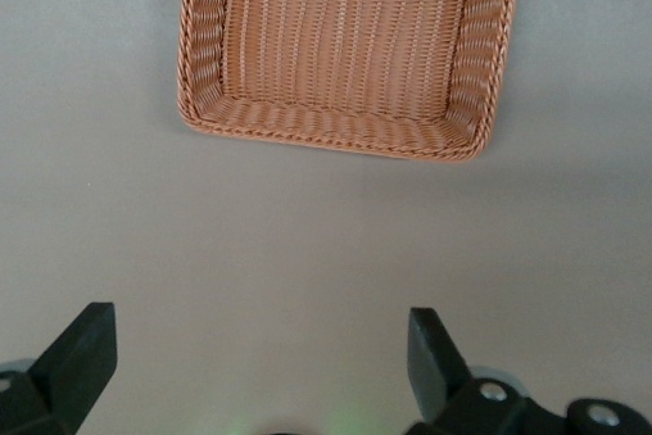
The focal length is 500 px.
**Question:** To reach the basket @ x=203, y=26, how far do I go left or right, up or down, forward or back?
**Answer:** 3.6 inches to the left, 6.3 inches up, 15.9 inches forward

